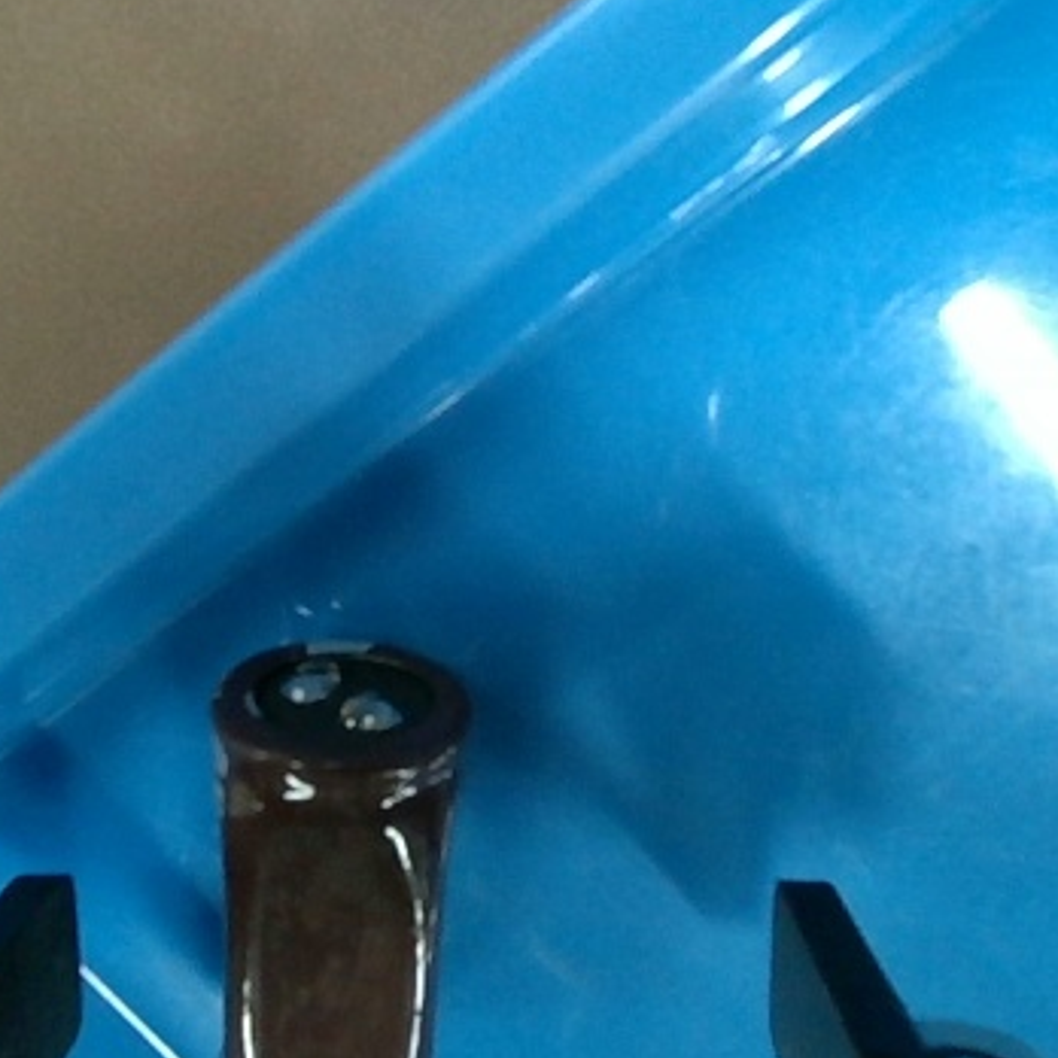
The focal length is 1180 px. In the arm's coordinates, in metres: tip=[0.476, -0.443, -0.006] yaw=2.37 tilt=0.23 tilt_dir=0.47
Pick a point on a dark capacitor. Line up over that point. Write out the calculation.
Dark capacitor: pixel (332, 910)
Spot straight below the gripper: (425, 945)
Error right in the picture ≈ -0.005 m
Error up in the picture ≈ 0.027 m
Picture right, in the arm's axes = (cos(yaw), sin(yaw)) = (cos(2.37), sin(2.37)) = (-0.717, 0.697)
Picture up, in the arm's axes = (-sin(yaw), cos(yaw)) = (-0.697, -0.717)
Move = error right * picture right + error up * picture up = -0.005 * (-0.717, 0.697) + 0.027 * (-0.697, -0.717) = (-0.015, -0.023) m
Goal = tip + move = (0.476, -0.443) + (-0.015, -0.023) = (0.461, -0.466) m
Distance to move = sqrt((-0.015)^2 + (-0.023)^2) = 0.027 m
Lined up before the move (within 0.02 m)? 0.027 >= 0.02, so no
